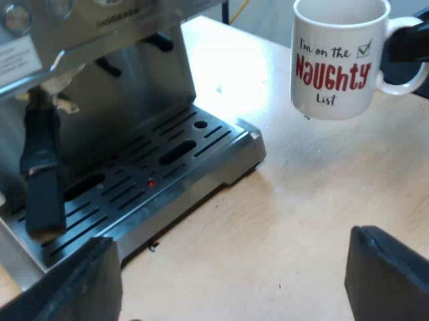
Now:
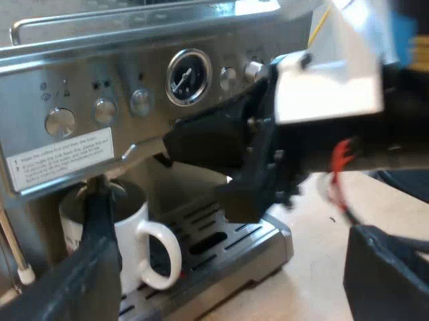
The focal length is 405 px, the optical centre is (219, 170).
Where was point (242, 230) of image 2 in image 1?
[212, 136]
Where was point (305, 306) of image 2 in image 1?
[279, 201]
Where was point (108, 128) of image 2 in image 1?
[28, 36]
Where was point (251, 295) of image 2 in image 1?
[226, 196]
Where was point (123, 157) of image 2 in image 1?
[52, 67]
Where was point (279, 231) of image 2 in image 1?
[248, 133]
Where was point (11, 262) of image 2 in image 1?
out of view
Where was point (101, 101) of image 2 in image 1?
[11, 6]
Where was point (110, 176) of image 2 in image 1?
[52, 90]
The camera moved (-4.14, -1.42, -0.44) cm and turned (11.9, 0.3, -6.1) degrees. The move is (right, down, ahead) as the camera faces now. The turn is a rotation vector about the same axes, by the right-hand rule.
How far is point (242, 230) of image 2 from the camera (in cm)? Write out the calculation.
Same point in image 1: (212, 136)
Lens distortion: small
With the camera's turn undone = (212, 136) rotated by (-11.9, -0.3, 6.1) degrees = (209, 220)
Disparity in x = 209 − 242 = -33 px
Pixels from centre = 209 − 219 = -10 px
Depth = (focal length × move right − pixels from centre × move ahead) ÷ disparity = (405 × (-4.14) − (-10) × (-0.44)) ÷ (-33) = (-1676.7 − 4.4) ÷ (-33) = -1681.1 ÷ (-33) = 50.9 cm
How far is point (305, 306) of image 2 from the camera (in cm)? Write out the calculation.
Same point in image 1: (279, 201)
Lens distortion: small
With the camera's turn undone = (279, 201) rotated by (-11.9, -0.3, 6.1) degrees = (271, 295)
Disparity in x = 271 − 305 = -34 px
Pixels from centre = 271 − 219 = 52 px
Depth = (focal length × move right − pixels from centre × move ahead) ÷ disparity = (405 × (-4.14) − 52 × (-0.44)) ÷ (-34) = (-1676.7 − (-22.88)) ÷ (-34) = -1653.82 ÷ (-34) = 48.6 cm
